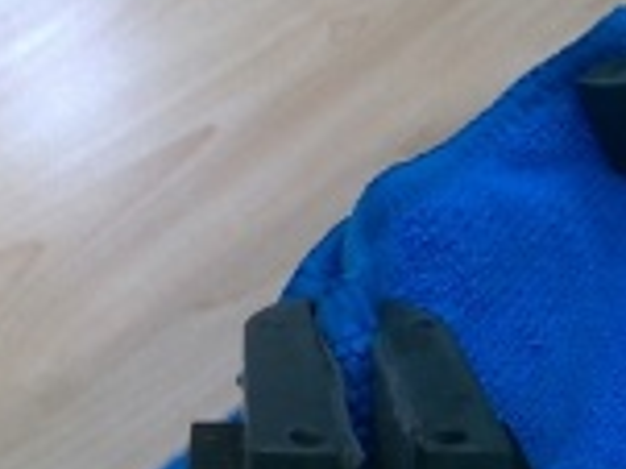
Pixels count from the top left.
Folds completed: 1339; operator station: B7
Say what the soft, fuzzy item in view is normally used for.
Drying or wiping things

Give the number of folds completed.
1339 folds have been completed.

Looking at this photo, what's the depth of point x=130, y=296?
24.8 cm

Range to the blue cloth located at x=611, y=305?
14.8 cm

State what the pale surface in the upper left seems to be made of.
It seems to be made of wood or a wood-look laminate.

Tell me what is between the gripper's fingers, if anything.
The edge of a blue cloth is between the gripper's fingers.

